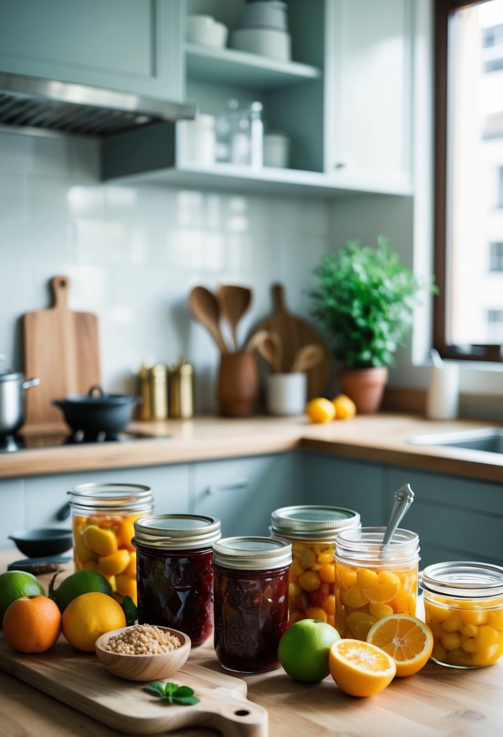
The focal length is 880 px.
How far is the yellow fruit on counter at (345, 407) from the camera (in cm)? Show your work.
Edge pixels: (344, 394), (344, 420)
Actual span ≈ 9.2 cm
Span in the image = 420 - 394 = 26 px
Depth = focal length × actual span / span in the image = 880 × 9.2 / 26 = 311.4 cm
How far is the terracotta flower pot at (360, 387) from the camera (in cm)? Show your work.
Edge pixels: (339, 380), (387, 380)
Actual span ≈ 18.2 cm
Span in the image = 387 - 339 = 48 px
Depth = focal length × actual span / span in the image = 880 × 18.2 / 48 = 333.7 cm
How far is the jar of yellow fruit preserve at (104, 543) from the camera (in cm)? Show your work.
Edge pixels: (136, 484), (136, 604)
Actual span ≈ 16.8 cm
Span in the image = 604 - 484 = 120 px
Depth = focal length × actual span / span in the image = 880 × 16.8 / 120 = 123.2 cm
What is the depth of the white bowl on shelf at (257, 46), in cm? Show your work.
Edge pixels: (231, 39), (291, 47)
Actual span ≈ 20.9 cm
Span in the image = √((291 - 231)² + (47 - 39)²) = 61 px
Depth = focal length × actual span / span in the image = 880 × 20.9 / 61 = 301.5 cm
